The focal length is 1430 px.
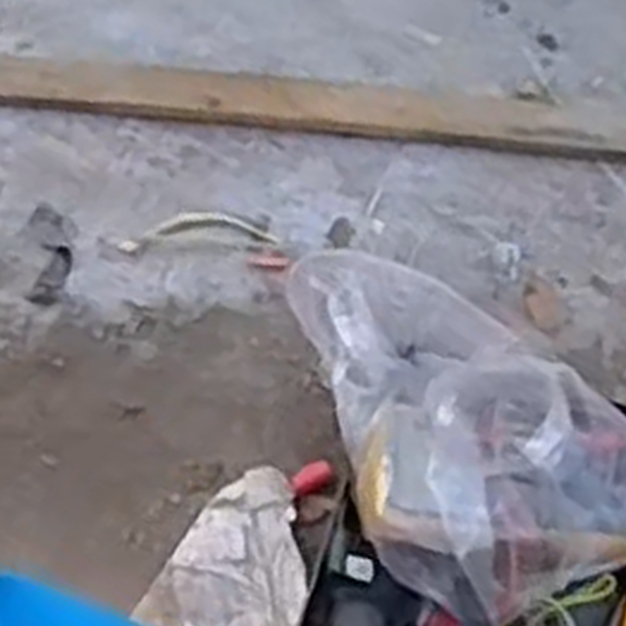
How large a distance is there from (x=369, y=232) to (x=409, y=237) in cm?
3.0

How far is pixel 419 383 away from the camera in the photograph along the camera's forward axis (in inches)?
35.58

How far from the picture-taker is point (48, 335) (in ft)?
3.450

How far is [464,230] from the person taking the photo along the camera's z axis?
104.5cm

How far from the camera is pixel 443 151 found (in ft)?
3.459

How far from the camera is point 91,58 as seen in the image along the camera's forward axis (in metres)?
1.097

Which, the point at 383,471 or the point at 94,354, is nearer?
the point at 383,471

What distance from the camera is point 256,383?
102.8 centimetres

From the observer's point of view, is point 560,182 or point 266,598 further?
point 560,182

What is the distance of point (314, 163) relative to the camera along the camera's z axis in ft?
3.480

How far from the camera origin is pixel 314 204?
1.056 metres

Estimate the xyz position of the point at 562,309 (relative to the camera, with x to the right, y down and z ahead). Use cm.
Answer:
(17.8, -0.2, 103.2)

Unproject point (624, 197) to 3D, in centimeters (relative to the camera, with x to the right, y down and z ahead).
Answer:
(22.7, -8.4, 106.2)

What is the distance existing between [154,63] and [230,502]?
0.344 meters

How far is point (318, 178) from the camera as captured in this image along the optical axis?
1.058 metres

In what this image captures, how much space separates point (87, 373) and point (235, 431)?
0.118 meters

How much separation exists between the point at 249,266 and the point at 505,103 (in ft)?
0.742

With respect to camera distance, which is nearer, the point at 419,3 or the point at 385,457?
the point at 385,457

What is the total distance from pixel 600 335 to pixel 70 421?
38.3 cm

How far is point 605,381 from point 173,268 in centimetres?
32.2

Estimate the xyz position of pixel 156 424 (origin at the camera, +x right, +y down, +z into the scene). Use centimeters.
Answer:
(-11.2, 7.9, 102.0)
